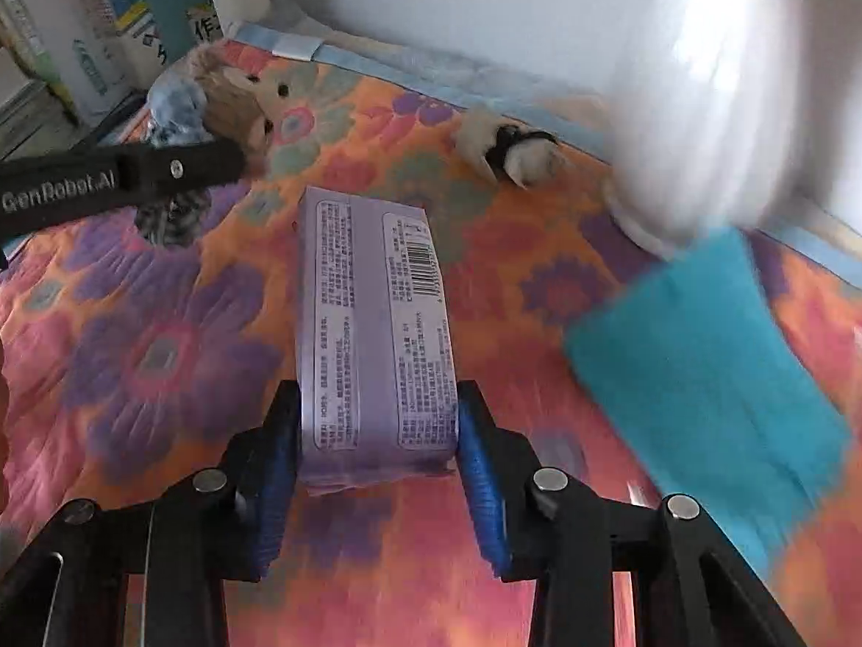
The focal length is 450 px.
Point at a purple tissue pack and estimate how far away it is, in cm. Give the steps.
Location: (377, 385)
Endpoints: (296, 339), (449, 336)
Size in pixels = √((449 − 296)² + (339 − 336)²) = 153 px
Real size ≈ 4.0 cm
Depth = focal length × real size ÷ size in pixels = 450 × 4.0 ÷ 153 = 11.8 cm
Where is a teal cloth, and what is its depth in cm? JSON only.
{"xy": [688, 365], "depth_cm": 14.3}
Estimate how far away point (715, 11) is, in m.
0.099
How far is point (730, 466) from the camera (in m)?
0.116
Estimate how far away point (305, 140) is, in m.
0.263
